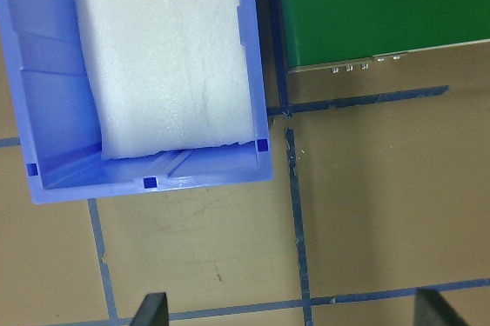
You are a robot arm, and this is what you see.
Measure the sideways offset of the white foam seen at (156, 6) from the jaws. In cm, please. It's 11.2 cm left.
How far must I push the gripper forward so the fingertips line up with the white foam seen at (156, 6) in cm? 25.3 cm ahead.
